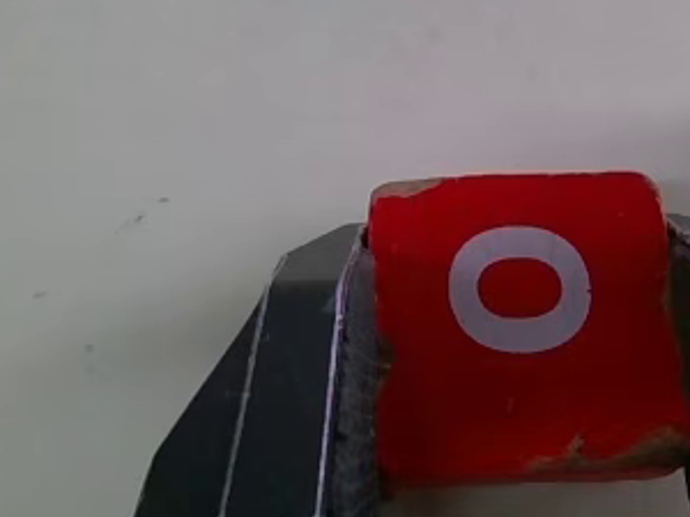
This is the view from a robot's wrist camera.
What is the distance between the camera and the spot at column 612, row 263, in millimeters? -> Roughly 91 mm.
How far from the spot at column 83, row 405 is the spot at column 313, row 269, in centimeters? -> Roughly 3.1 cm.
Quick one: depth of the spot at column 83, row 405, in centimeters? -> Roughly 9.9 cm.
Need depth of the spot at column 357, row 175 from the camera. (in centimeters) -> Roughly 10.8 cm.
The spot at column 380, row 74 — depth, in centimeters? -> Roughly 11.2 cm.
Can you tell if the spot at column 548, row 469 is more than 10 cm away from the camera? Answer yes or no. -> No.
